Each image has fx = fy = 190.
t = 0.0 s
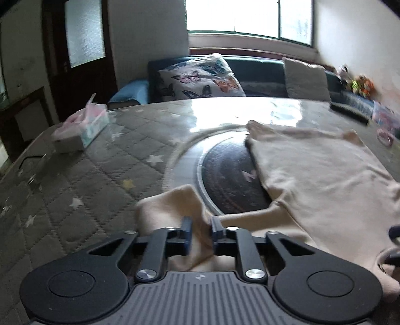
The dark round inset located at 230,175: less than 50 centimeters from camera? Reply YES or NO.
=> YES.
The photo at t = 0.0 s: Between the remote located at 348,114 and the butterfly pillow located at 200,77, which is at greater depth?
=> butterfly pillow
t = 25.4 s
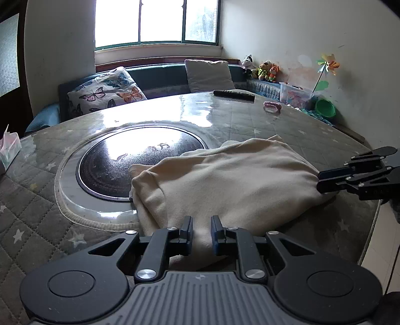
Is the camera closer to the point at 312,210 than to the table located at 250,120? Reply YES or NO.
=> YES.
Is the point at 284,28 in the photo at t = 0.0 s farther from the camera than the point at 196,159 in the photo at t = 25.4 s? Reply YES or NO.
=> YES.
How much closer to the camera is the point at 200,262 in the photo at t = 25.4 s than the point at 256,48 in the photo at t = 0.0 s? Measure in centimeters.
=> 189.2
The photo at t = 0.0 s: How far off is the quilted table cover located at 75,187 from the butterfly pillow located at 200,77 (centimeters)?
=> 137.5
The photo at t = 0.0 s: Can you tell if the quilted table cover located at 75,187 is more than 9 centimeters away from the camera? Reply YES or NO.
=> YES.
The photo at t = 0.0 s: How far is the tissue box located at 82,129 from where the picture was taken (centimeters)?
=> 28.5
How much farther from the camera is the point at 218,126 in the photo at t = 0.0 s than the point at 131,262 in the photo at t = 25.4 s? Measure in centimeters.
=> 27.7
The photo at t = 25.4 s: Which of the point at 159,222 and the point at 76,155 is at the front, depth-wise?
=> point at 159,222
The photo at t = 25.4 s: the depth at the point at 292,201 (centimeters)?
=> 19.2
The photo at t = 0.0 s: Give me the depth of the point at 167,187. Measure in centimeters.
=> 22.7
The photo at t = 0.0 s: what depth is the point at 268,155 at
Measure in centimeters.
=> 27.2
